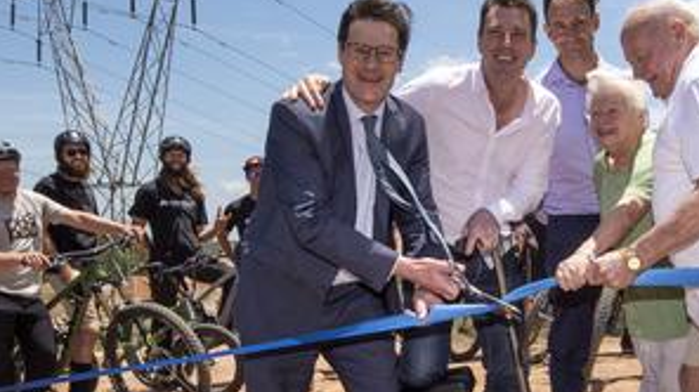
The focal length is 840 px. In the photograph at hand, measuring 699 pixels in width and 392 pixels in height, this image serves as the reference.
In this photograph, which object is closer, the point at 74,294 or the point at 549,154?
the point at 549,154

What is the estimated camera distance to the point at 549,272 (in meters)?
4.23

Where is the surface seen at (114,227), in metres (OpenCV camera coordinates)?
(-1.66, 0.25, 6.49)

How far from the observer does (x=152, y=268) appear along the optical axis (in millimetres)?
7367

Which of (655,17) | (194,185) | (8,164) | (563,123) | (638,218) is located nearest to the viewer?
(655,17)

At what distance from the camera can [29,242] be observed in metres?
6.24

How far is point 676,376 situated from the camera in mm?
3484

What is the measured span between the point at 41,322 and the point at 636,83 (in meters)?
4.67

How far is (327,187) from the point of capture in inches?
123

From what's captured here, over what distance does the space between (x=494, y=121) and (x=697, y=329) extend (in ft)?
4.18

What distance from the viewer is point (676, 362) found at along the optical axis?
349cm

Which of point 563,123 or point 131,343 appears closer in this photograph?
point 563,123

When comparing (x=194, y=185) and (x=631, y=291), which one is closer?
(x=631, y=291)

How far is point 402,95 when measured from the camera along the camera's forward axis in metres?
3.79

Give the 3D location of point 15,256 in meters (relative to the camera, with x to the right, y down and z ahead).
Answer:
(-2.16, 0.42, 6.00)

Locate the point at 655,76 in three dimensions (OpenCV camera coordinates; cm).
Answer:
(110, -44, 293)

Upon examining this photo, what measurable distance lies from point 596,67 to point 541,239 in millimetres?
943

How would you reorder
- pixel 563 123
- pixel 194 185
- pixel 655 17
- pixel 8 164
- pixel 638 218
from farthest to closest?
pixel 194 185 → pixel 8 164 → pixel 563 123 → pixel 638 218 → pixel 655 17

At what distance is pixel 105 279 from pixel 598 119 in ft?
14.8

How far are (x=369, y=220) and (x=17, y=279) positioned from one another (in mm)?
3911

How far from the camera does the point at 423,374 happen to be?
11.0ft

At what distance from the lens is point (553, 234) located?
4.11m

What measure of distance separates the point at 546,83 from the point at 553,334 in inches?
50.3
